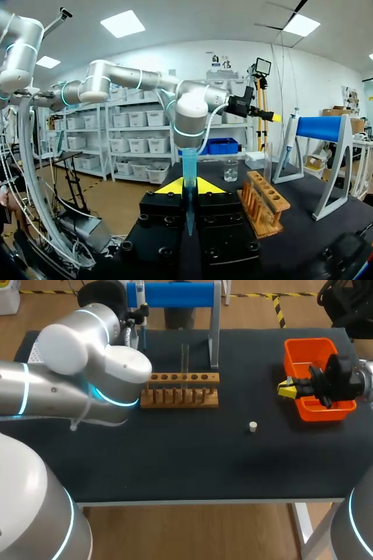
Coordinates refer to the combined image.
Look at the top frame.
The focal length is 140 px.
Relative to the camera, the spot at pixel (75, 77) sits at a depth of 2.8 m.
The picture puts the spot at pixel (248, 125) at a depth of 1.9 m.
The estimated depth of the spot at pixel (124, 63) from the camera is 2.6 m.
Given the spot at pixel (120, 237) and the spot at pixel (151, 147), the farther one from the lens is the spot at pixel (151, 147).
Ranking the spot at pixel (199, 102) and the spot at pixel (114, 174) by depth, the farther comes out as the spot at pixel (114, 174).
A straight line from the spot at pixel (199, 102) to the spot at pixel (151, 147) would be 1.8 m long.
The segment joining the spot at pixel (124, 63) and the spot at pixel (120, 237) has a length of 3.0 m.
Measured point to point, the spot at pixel (248, 125) and the spot at pixel (75, 77) are 4.2 m apart.
